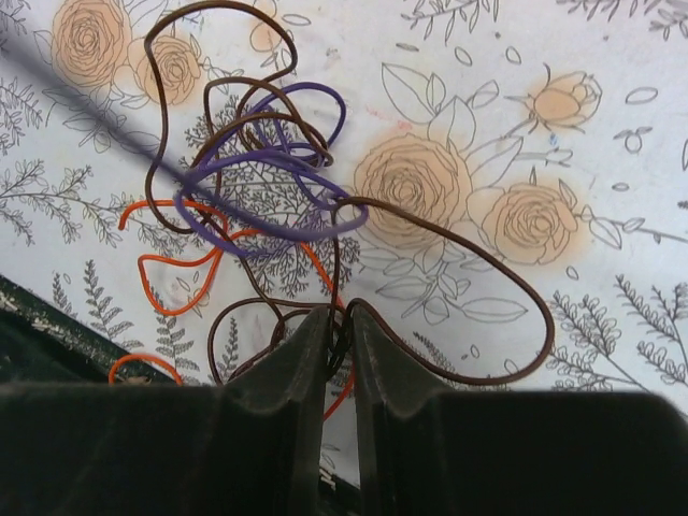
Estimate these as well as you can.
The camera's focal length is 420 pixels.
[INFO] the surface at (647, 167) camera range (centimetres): 12.7
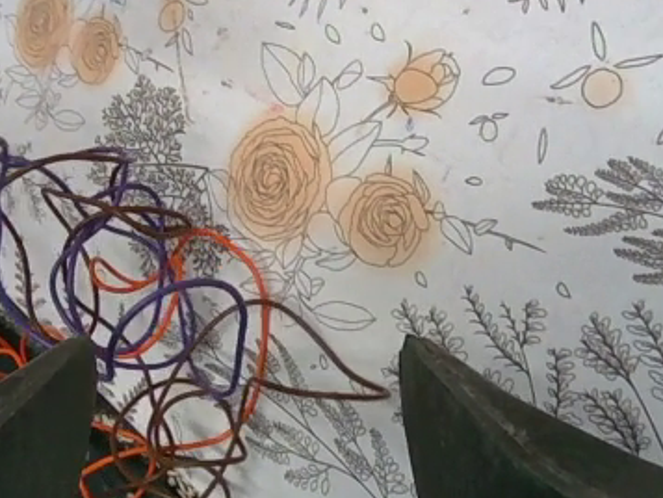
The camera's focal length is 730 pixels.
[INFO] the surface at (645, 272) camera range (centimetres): 17.4
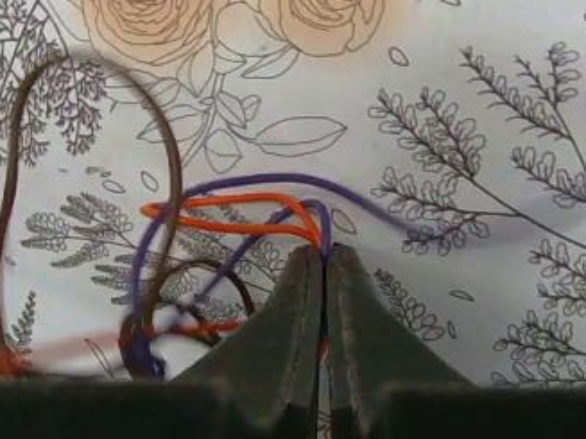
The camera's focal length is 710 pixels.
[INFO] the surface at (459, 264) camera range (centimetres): 14.4
